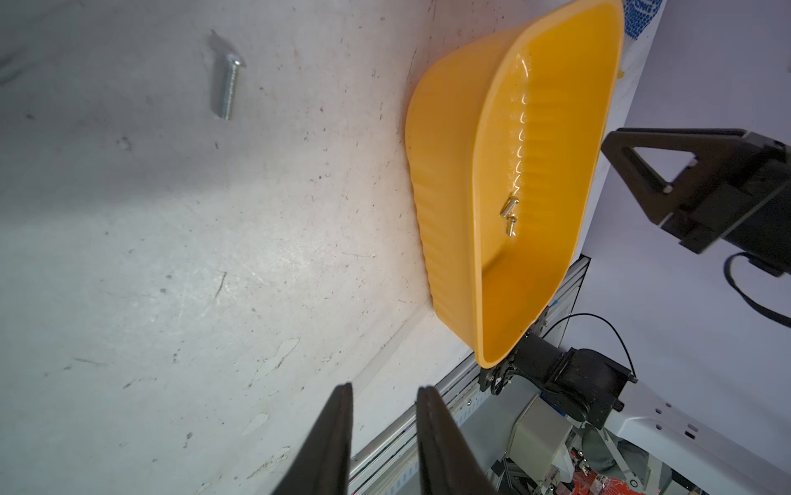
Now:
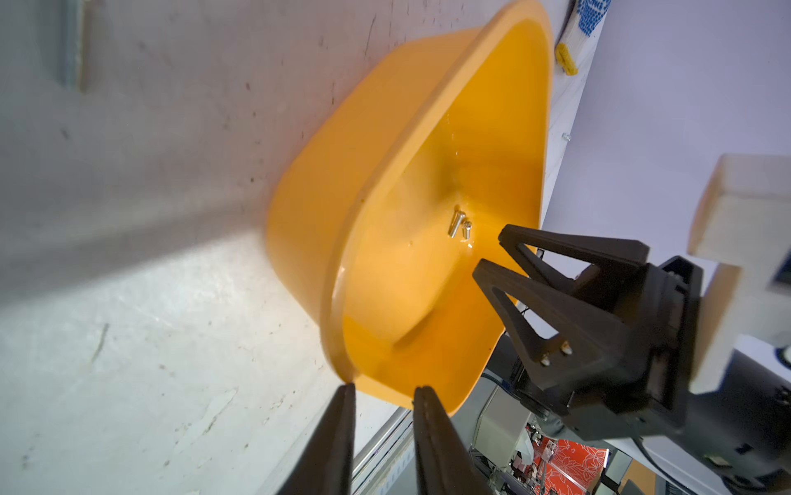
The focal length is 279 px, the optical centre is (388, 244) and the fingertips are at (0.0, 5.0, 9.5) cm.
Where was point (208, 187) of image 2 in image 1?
[291, 182]
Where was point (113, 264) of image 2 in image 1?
[232, 231]
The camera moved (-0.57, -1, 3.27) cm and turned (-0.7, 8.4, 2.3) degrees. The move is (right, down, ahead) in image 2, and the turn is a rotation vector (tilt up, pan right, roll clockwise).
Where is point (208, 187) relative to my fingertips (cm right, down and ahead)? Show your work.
Match in image 1: (291, 182)
Lens distortion: small
With the camera's turn undone = (291, 182) rotated by (0.7, -8.4, -2.3) degrees = (239, 179)
Parallax in x = 239 − 208 = 31 px
Pixels from centre = 239 − 388 = -149 px
Depth = (focal length × move right − pixels from centre × move ahead) ÷ parallax = (279 × (-0.57) − (-149) × 3.27) ÷ 31 = (-159.03 − (-487.23)) ÷ 31 = 328.2 ÷ 31 = 10.6 cm
Right of the camera ≈ -6.9 cm
Down from the camera ≈ -2.0 cm
Offset = (right, down, depth) − fingertips = (-6.9, -2.0, 10.6) − (0.0, 5.0, 9.5) = (-6.9, -7.0, 1.1) cm
If I closed now, would that point be between the fingertips? no
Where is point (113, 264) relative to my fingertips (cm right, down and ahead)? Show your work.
Match in image 1: (232, 231)
Lens distortion: small
With the camera's turn undone = (232, 231) rotated by (0.7, -8.4, -2.3) degrees = (172, 234)
Parallax in x = 172 − 113 = 59 px
Pixels from centre = 172 − 388 = -216 px
Depth = (focal length × move right − pixels from centre × move ahead) ÷ parallax = (279 × (-0.57) − (-216) × 3.27) ÷ 59 = (-159.03 − (-706.32)) ÷ 59 = 547.29 ÷ 59 = 9.3 cm
Right of the camera = (x − centre x) × depth ÷ focal length = (113 − 388) × 9.3 ÷ 279 = -9.2 cm
Down from the camera = (y − centre y) × depth ÷ focal length = (264 − 244) × 9.3 ÷ 279 = 0.7 cm
Offset = (right, down, depth) − fingertips = (-9.2, 0.7, 9.3) − (0.0, 5.0, 9.5) = (-9.2, -4.3, -0.2) cm
If I closed now, would that point be between the fingertips? no
